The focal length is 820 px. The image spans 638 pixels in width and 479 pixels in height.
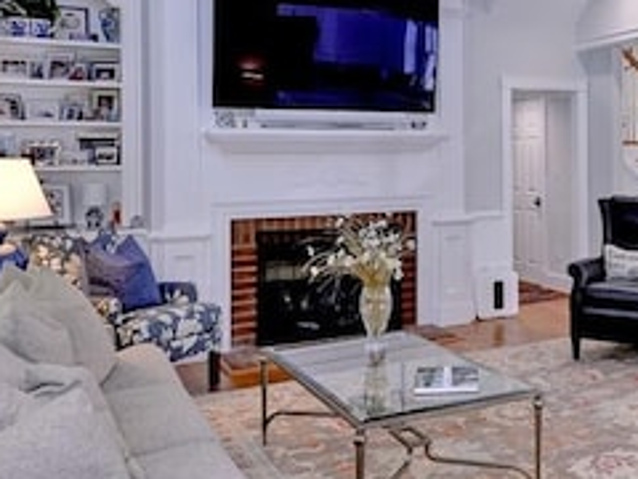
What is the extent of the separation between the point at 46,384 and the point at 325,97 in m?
3.96

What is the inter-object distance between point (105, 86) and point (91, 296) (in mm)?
1780

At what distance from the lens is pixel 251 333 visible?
6270 millimetres

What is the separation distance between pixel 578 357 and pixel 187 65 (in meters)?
3.23

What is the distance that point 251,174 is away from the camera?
240 inches

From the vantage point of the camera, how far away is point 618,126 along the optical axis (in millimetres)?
6973

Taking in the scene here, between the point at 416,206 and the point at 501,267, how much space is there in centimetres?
99

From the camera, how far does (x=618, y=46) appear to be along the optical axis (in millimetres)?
6547

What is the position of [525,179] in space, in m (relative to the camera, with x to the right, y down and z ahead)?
(2.14, -0.62, 8.34)

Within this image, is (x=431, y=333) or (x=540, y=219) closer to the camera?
(x=431, y=333)

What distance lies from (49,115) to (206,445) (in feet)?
13.0

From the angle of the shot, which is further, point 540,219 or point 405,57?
point 540,219

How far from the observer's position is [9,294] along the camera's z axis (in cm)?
305

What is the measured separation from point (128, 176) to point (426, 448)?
334cm

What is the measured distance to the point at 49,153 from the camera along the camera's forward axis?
6.02 m

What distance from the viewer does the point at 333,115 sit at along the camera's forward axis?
20.1 ft

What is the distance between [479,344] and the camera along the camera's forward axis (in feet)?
19.1

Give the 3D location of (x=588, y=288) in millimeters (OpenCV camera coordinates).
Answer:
(1718, 327, 5067)

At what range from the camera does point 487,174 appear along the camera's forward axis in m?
6.77

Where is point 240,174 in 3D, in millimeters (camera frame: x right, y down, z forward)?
(-507, -473, 6065)
